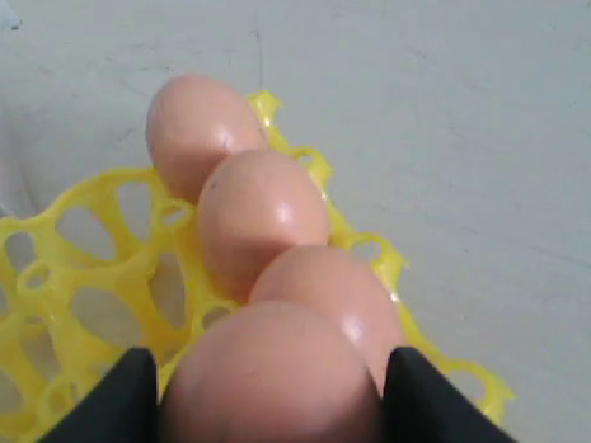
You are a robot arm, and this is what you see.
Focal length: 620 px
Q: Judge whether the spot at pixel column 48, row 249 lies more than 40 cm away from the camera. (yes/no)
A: No.
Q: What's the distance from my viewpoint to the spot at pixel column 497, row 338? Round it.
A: The camera is 21 cm from the spot at pixel column 497, row 338.
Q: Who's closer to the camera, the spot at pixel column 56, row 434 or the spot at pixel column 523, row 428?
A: I'd say the spot at pixel column 56, row 434.
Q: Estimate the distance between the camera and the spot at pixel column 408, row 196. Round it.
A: Estimated at 26 cm.
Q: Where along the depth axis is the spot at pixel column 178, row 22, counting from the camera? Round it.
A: It's 37 cm away.
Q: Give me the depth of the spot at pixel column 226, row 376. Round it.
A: Around 10 cm.
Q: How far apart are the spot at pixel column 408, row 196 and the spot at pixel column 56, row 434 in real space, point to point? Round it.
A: Roughly 19 cm.
